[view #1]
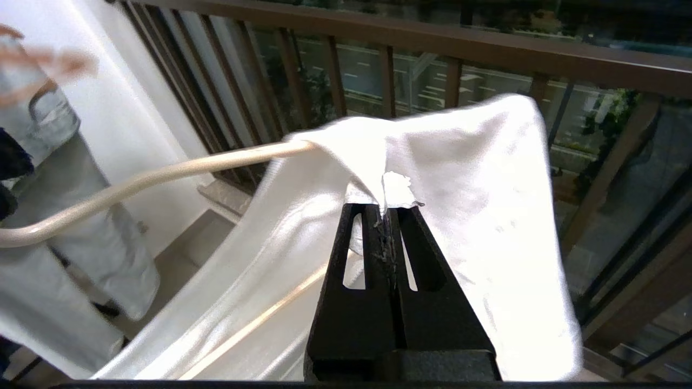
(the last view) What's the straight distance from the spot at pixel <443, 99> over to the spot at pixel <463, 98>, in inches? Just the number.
1.4
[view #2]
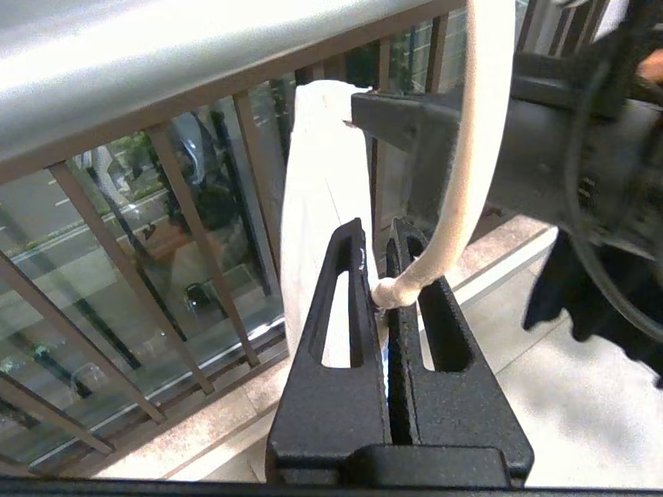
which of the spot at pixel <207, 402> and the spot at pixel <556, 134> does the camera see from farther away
spot at pixel <207, 402>
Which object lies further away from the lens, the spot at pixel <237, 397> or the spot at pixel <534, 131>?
spot at pixel <237, 397>
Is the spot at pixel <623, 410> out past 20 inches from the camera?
Yes.
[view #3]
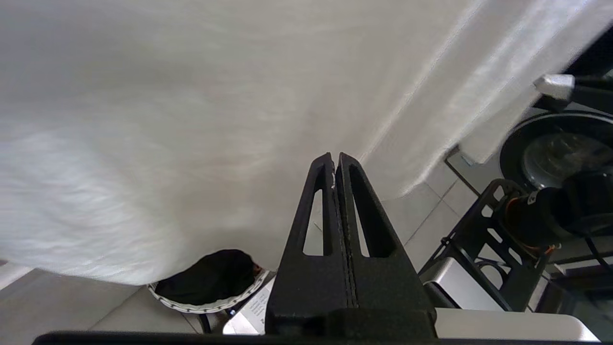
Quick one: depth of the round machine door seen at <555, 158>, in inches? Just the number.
49.9
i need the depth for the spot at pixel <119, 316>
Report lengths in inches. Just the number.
38.8
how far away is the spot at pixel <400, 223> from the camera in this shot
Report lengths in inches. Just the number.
52.6
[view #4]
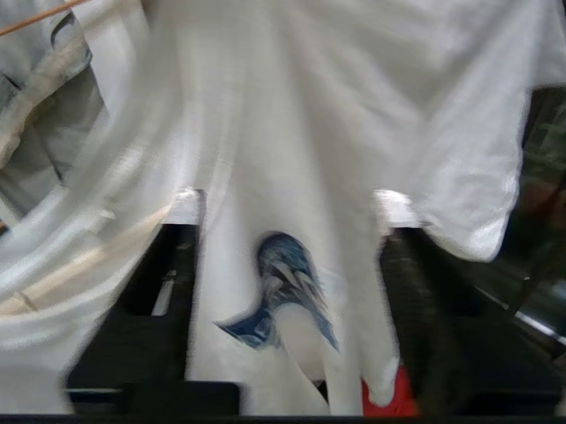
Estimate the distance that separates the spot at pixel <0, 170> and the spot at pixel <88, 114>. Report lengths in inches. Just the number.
9.0
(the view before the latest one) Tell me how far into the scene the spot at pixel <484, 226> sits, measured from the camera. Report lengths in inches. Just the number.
19.8
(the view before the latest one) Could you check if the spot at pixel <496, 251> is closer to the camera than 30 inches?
Yes.
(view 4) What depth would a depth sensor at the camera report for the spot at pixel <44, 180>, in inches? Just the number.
33.4
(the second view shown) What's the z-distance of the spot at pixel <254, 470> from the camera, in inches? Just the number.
48.3
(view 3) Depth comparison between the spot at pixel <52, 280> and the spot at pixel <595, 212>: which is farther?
spot at pixel <52, 280>
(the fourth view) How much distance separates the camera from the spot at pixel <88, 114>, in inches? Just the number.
32.5
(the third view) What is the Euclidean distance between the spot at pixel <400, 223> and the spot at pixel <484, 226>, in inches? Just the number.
33.3
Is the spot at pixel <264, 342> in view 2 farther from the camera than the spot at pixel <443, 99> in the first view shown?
Yes.
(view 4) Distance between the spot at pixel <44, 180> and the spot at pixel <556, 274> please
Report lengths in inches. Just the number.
44.0
